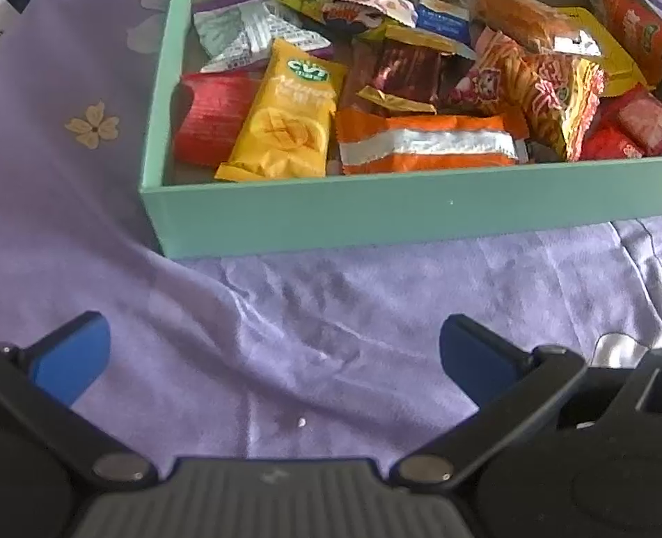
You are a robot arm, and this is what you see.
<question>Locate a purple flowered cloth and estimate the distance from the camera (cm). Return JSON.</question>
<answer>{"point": [44, 191], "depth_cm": 27.6}</answer>
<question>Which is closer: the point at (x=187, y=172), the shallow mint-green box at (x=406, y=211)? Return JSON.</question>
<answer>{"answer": "shallow mint-green box at (x=406, y=211)"}</answer>
